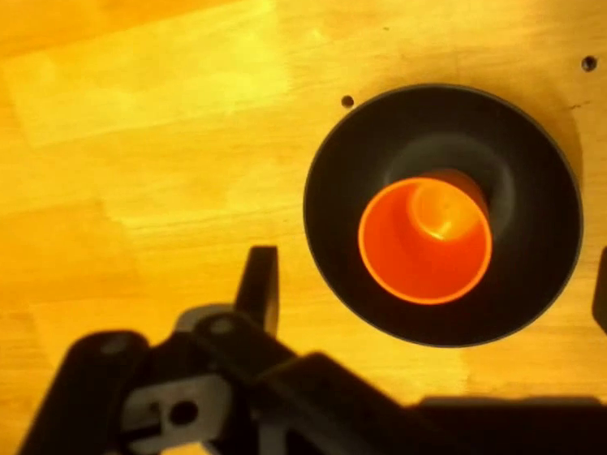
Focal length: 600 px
Query: Tell me which of the spot at pixel x=3, y=409 and the cup at x=421, y=251 sits nearer to the lens.
Result: The cup at x=421, y=251.
Query: Give me the depth of the bowl at x=535, y=259. Round it.
Result: 39 cm.
Query: Depth to the spot at pixel x=17, y=171, please. Round it.
Result: 58 cm.
Query: Would the spot at pixel x=256, y=405 be farther from the viewpoint than the spot at pixel x=531, y=363?
Result: No.
Query: How far does the spot at pixel x=79, y=331 lie from the point of view of this shot? Round it.
Result: 63 cm.
Query: quick q: the spot at pixel x=470, y=3 under 71 cm from the cam?
Result: Yes.
Query: What's the depth of the spot at pixel x=328, y=448 in this frame? Round it.
Result: 8 cm.
Query: In the actual world, the cup at x=421, y=251 is how far from the spot at pixel x=470, y=3? Round it.
Result: 17 cm.
